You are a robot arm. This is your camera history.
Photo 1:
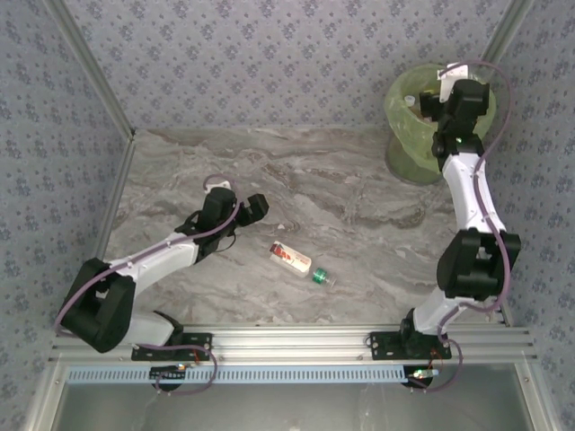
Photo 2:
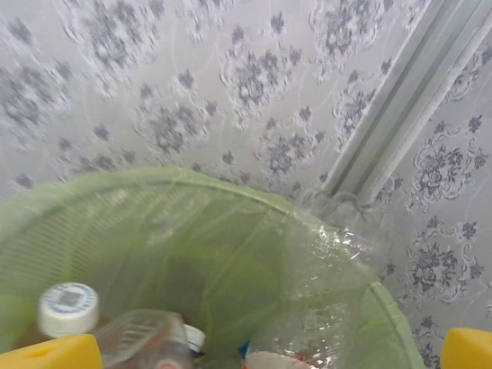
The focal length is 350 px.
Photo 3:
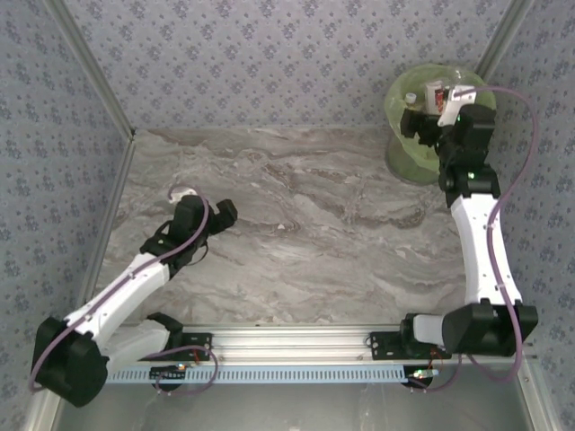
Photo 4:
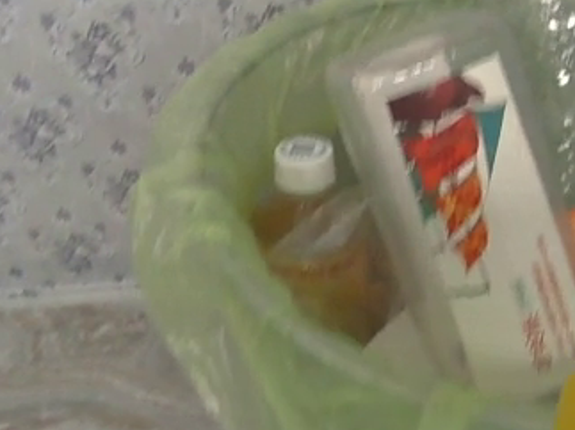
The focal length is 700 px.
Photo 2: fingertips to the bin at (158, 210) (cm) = 20.7
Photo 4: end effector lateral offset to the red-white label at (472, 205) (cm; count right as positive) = +8.4
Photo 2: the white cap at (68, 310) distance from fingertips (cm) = 16.0
